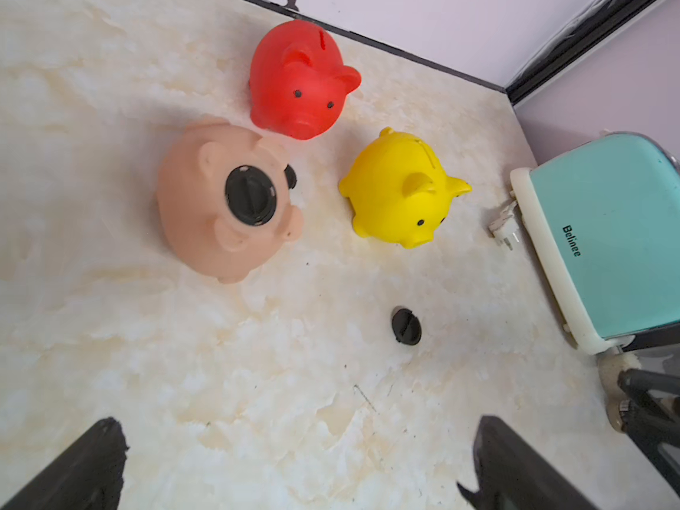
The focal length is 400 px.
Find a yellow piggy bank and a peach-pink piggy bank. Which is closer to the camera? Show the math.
Yellow piggy bank: at (398, 187), depth ≈ 39.9 cm
Peach-pink piggy bank: at (229, 214), depth ≈ 28.0 cm
Depths: 28.0 < 39.9
Closer to the camera: peach-pink piggy bank
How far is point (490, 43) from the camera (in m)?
0.777
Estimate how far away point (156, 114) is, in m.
0.395
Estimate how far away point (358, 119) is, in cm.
55.1
